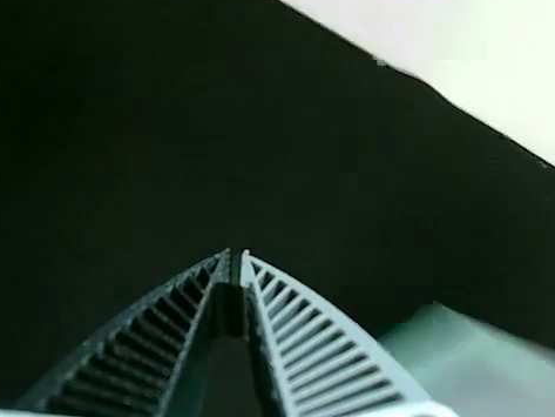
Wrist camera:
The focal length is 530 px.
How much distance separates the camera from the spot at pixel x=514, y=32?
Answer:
The spot at pixel x=514, y=32 sits about 44.9 centimeters away.
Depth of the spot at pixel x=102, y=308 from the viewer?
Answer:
Around 34.6 centimeters.
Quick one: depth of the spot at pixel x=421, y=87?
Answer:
Looks like 45.1 centimeters.
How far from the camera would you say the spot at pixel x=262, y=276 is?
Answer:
Around 12.3 centimeters.
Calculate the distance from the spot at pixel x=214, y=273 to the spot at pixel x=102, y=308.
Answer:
Just about 24.3 centimeters.
